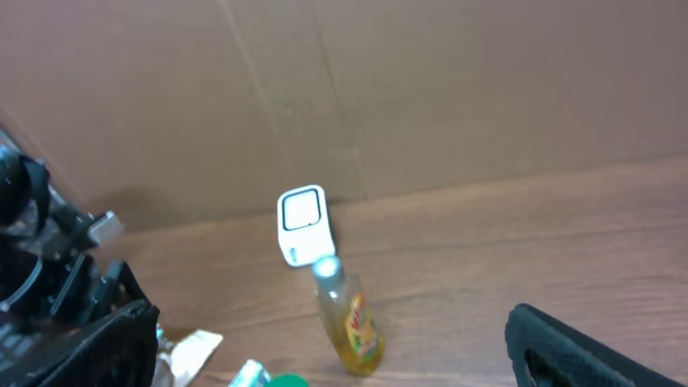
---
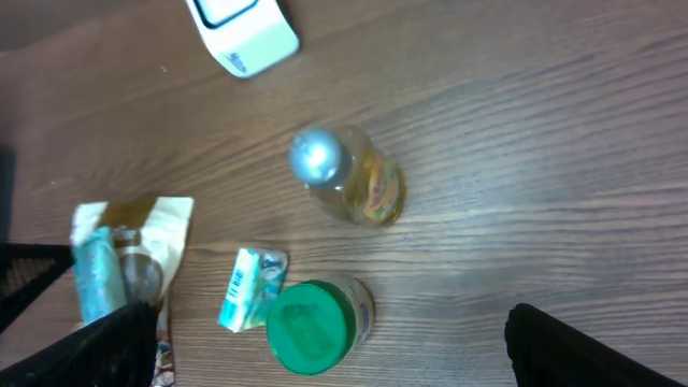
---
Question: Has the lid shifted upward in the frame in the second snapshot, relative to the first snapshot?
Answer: yes

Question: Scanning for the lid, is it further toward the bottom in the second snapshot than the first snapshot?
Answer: no

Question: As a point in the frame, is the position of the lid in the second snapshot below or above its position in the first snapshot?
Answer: above

